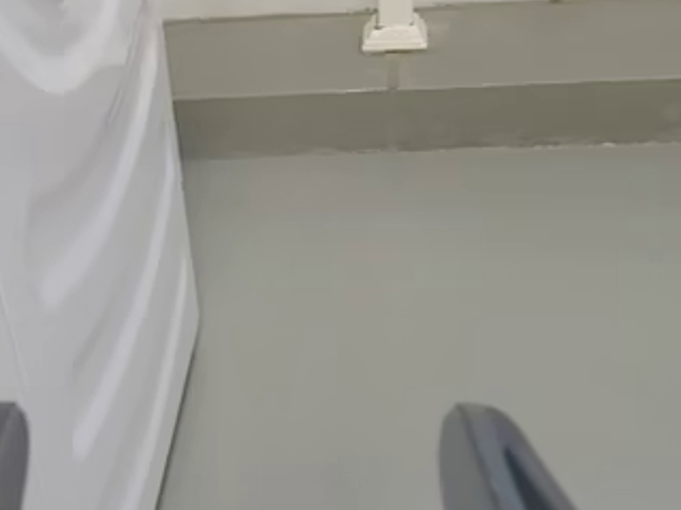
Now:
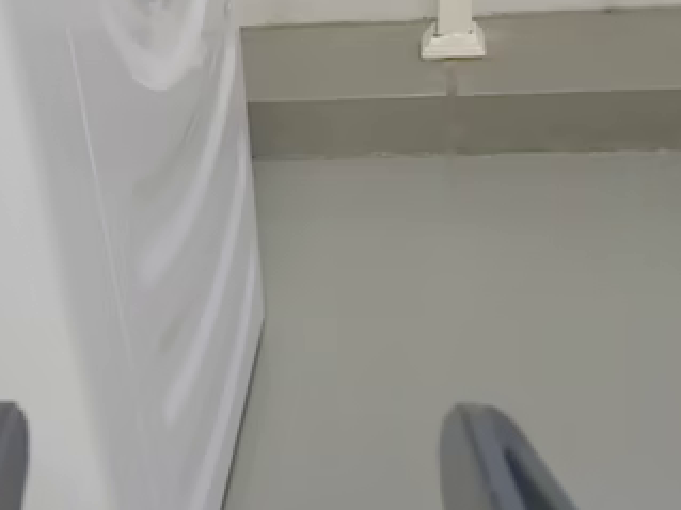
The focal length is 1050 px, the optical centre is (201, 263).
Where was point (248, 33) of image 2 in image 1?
[175, 27]
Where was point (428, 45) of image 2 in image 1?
[368, 38]
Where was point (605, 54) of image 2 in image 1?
[548, 45]
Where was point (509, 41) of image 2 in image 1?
[452, 32]
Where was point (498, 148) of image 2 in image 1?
[440, 143]
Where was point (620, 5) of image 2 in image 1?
out of view
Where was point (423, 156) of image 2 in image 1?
[364, 153]
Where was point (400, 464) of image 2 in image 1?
[336, 481]
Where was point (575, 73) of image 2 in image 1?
[518, 65]
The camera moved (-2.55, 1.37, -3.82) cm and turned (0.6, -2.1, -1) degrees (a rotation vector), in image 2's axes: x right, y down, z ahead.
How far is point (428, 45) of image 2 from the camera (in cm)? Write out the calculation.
Match in image 1: (368, 38)
Lens distortion: small
Without the rotation = (368, 38) rotated by (-0.6, 2.1, 1) degrees = (411, 51)
Shift in x = 411 - 428 = -17 px
Pixels from centre = 411 - 201 = 210 px
Depth = (focal length * move right - pixels from centre * move ahead) / shift = (1050 * (-2.55) - 210 * (-3.82)) / (-17) = (-2677.5 - (-802.2)) / (-17) = -1875.3 / (-17) = 110.3 cm
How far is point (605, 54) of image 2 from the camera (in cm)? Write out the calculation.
Match in image 1: (548, 45)
Lens distortion: small
Without the rotation = (548, 45) rotated by (-0.6, 2.1, 1) degrees = (594, 60)
Shift in x = 594 - 605 = -11 px
Pixels from centre = 594 - 201 = 393 px
Depth = (focal length * move right - pixels from centre * move ahead) / shift = (1050 * (-2.55) - 393 * (-3.82)) / (-11) = (-2677.5 - (-1501.26)) / (-11) = -1176.24 / (-11) = 106.9 cm
